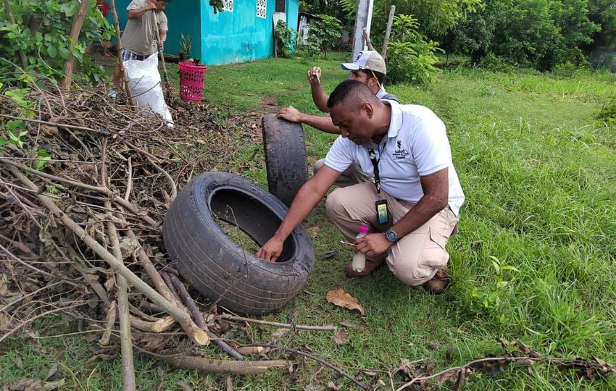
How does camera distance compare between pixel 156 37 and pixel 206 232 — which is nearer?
pixel 206 232

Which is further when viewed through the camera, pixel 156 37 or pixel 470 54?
pixel 470 54

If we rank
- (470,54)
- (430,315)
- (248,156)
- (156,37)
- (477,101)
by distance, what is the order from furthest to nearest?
(470,54), (477,101), (156,37), (248,156), (430,315)

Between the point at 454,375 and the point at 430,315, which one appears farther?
the point at 430,315

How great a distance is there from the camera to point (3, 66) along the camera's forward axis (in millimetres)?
3658

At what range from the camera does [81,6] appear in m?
3.75

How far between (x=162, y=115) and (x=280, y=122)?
1.78 meters

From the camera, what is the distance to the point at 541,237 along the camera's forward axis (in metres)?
3.39

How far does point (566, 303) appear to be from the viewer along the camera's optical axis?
2.46 m

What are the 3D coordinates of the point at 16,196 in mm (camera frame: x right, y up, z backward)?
(-1657, -6, -2334)

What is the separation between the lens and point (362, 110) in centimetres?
246

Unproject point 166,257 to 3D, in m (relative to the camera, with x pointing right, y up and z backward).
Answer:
(-0.85, -0.37, -2.48)

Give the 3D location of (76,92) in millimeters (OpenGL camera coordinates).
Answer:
(-2078, 927, -3688)

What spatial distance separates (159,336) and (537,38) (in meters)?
20.7

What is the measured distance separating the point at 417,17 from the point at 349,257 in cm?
1199

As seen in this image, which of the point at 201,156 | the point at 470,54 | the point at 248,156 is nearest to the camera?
the point at 201,156

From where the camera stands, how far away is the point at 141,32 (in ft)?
18.6

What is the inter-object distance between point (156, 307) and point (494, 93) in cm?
1056

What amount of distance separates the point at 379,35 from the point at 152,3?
27.6 feet

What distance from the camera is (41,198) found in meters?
2.29

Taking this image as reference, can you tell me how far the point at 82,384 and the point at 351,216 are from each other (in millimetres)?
1900

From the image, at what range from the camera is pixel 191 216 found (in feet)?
7.60

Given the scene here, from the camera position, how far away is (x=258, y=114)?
6.63 metres
